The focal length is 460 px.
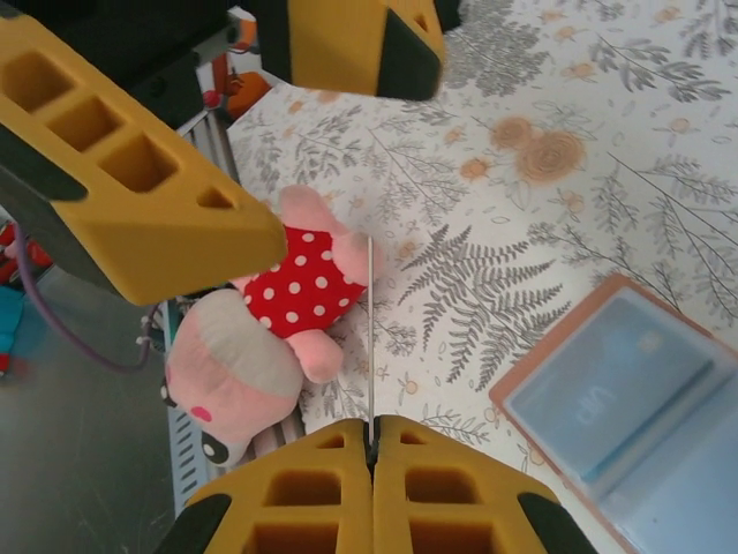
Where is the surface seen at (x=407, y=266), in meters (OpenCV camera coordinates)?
(0.029, -0.008, 0.349)

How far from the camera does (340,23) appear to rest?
138 mm

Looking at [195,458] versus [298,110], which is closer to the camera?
[195,458]

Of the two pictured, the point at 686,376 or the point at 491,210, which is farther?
the point at 491,210

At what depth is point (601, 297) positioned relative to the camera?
0.260 m

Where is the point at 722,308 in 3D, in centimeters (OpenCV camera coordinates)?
(18.0, 1.7, 23.0)

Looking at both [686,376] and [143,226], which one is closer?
[143,226]

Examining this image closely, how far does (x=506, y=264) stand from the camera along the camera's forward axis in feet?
1.000

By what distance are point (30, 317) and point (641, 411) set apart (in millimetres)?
807

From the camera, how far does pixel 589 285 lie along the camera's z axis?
27.0 cm

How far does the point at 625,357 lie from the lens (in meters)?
0.235

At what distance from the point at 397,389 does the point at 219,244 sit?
239 millimetres

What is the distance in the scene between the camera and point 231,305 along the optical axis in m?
0.328

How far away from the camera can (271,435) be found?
347 millimetres

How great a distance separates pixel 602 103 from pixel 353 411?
27.9 centimetres

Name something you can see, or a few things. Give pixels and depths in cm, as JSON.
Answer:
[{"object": "card holder", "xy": [634, 398], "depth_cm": 22.5}]

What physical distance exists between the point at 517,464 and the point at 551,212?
0.161m

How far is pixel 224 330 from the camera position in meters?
0.313
